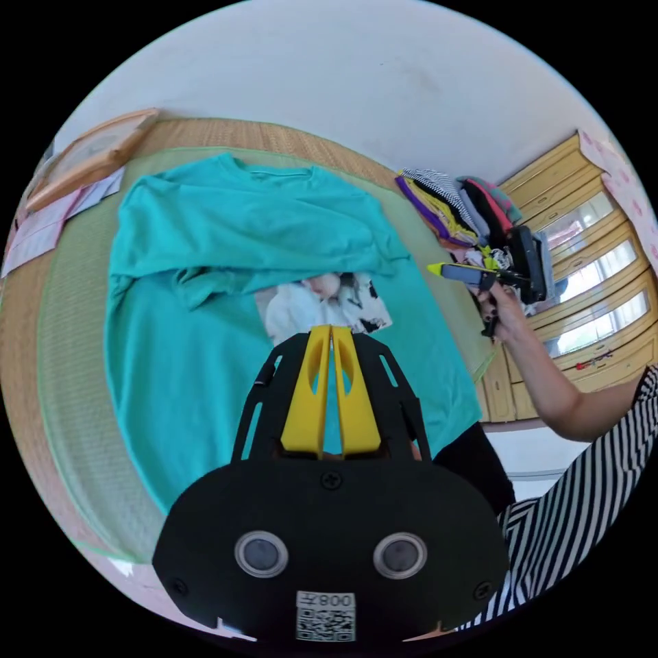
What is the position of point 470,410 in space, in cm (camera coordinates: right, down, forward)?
(44.1, 24.1, 49.3)

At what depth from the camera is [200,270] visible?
255mm

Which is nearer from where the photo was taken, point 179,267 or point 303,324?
point 179,267

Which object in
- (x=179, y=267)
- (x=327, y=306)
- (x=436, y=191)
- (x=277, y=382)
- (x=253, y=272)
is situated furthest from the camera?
(x=436, y=191)

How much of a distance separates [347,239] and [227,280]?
12.36 inches

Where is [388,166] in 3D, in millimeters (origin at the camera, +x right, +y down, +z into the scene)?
(382, -1126, 967)

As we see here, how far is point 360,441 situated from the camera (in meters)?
0.063

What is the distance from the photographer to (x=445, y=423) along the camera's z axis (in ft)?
1.412

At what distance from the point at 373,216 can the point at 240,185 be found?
1.394 ft

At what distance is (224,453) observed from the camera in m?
0.214

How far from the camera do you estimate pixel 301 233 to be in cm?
39.1

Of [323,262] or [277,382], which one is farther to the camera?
[323,262]

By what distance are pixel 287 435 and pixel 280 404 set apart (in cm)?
1.4

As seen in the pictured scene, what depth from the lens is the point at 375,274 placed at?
1.630 feet

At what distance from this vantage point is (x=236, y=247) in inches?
11.18

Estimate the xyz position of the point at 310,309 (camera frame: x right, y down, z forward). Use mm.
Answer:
(-40, -49, 363)

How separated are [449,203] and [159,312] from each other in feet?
3.933

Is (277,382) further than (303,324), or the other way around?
(303,324)

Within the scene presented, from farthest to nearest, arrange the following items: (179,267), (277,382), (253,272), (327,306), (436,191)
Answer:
(436,191)
(327,306)
(253,272)
(179,267)
(277,382)

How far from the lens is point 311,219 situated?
0.422m

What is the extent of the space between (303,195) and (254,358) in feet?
1.490

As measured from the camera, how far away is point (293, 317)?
1.113 feet

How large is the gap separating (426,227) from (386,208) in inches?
13.38
